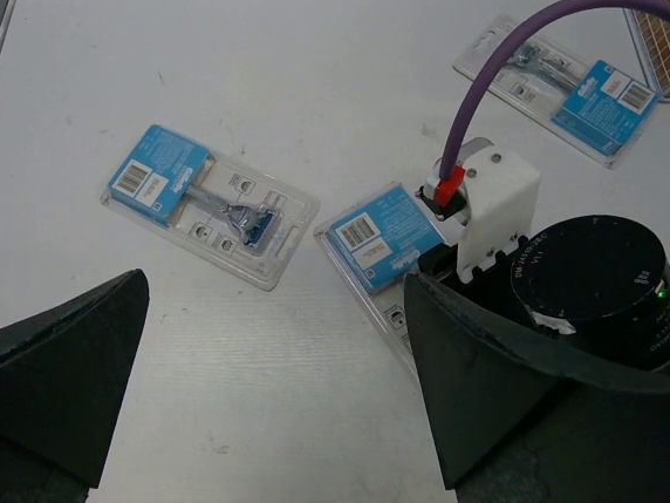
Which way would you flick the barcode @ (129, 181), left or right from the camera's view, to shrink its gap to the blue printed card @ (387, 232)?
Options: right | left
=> right
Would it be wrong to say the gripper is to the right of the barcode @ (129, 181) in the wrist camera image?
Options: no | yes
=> no
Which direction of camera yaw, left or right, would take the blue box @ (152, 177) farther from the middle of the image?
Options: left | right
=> right
